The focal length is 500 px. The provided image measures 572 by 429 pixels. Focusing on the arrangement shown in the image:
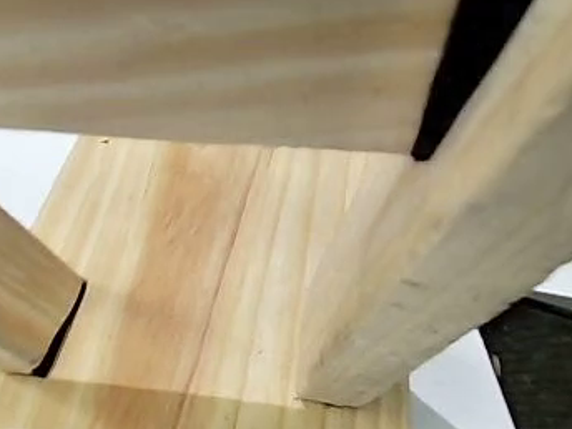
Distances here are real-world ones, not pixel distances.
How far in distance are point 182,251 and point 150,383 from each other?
52 mm

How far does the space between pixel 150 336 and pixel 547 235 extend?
12.2 centimetres

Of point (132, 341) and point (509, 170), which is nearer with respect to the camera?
point (509, 170)

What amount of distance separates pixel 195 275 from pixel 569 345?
12.6 centimetres

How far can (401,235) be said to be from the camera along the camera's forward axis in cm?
7.4

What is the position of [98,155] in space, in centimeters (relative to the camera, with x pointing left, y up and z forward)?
(7.9, 2.4, 21.4)

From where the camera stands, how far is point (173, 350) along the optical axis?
151mm

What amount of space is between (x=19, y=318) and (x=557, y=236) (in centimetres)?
12.9

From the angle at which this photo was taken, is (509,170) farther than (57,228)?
No

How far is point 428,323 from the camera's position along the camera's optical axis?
81 mm

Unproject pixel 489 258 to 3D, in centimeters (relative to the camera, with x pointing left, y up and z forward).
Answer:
(-2.8, -0.6, 7.1)

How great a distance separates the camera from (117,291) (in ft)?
0.553

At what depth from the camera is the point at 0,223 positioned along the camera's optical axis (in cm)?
11.5

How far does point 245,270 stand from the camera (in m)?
0.174

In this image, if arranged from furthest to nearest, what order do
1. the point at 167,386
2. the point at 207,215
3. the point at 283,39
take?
1. the point at 207,215
2. the point at 167,386
3. the point at 283,39

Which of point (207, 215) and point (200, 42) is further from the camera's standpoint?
point (207, 215)

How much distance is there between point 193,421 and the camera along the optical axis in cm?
13.5

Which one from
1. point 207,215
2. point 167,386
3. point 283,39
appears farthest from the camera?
point 207,215

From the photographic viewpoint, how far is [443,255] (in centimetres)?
7.1

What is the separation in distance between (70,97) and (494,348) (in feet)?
0.233

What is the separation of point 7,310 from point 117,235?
0.064 m

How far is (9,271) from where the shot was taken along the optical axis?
12.0 centimetres

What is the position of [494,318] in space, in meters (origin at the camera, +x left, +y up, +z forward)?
(-0.032, -0.016, 0.077)
